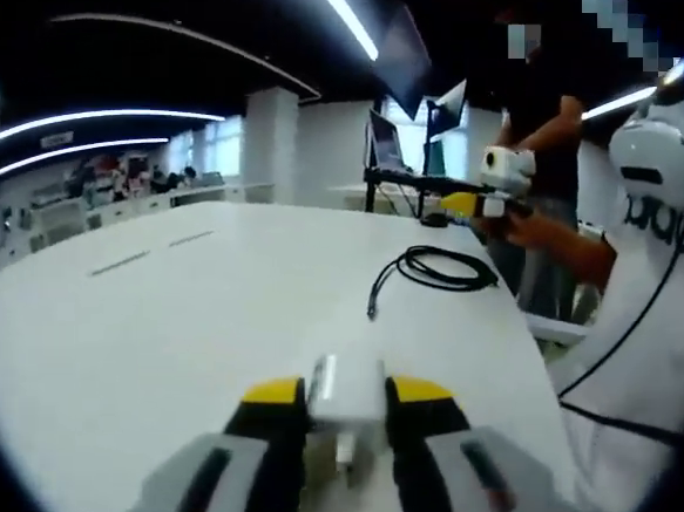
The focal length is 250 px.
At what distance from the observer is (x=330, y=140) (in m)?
4.874

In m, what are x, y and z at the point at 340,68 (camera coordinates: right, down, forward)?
(-0.020, -3.255, 3.376)

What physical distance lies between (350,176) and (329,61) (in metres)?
2.410

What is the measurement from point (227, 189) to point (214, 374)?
326.4cm

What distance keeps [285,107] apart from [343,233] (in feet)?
15.546

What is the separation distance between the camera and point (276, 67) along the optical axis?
9.655 ft

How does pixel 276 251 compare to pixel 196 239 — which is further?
pixel 196 239

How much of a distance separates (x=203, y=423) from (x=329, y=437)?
0.077 m

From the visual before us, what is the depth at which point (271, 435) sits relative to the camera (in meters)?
0.061

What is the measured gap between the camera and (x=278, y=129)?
411.6 cm

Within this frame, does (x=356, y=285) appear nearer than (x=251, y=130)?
Yes

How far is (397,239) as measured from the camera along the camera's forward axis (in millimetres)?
500

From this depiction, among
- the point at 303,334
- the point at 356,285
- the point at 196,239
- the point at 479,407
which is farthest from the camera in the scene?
the point at 196,239

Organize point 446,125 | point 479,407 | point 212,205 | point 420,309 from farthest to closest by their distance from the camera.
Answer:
point 446,125
point 212,205
point 420,309
point 479,407

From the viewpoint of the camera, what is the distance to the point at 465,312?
231 millimetres

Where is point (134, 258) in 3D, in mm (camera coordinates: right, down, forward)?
(-376, 0, 330)

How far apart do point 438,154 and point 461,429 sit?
1712 millimetres

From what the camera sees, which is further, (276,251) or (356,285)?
(276,251)

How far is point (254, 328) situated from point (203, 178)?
4.785 m

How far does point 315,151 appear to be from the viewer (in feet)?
16.533

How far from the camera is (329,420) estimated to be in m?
0.075

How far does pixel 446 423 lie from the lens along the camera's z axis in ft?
0.211

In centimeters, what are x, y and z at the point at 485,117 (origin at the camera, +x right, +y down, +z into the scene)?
(271.2, -266.0, 358.0)
